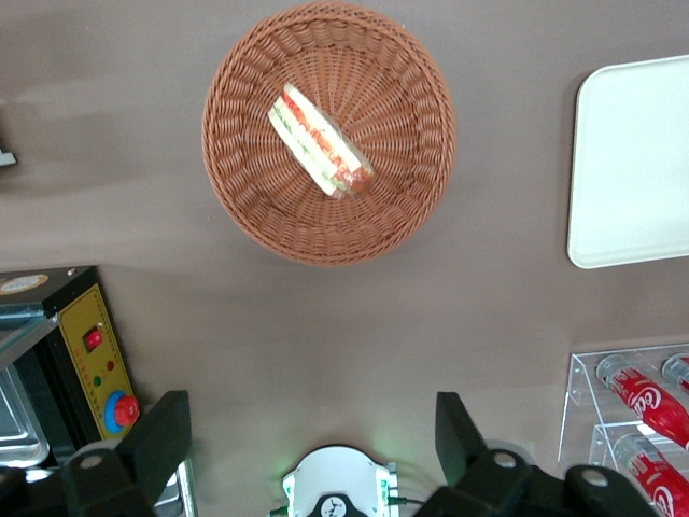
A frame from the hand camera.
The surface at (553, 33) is 0.0 cm above the table.
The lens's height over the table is 55.2 cm.
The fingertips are 41.9 cm off the table.
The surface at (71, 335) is 10.0 cm above the table.
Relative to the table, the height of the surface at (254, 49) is 5.0 cm.
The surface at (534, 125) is 0.0 cm above the table.
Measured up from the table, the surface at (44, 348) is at 13.1 cm.
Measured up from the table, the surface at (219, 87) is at 5.9 cm.
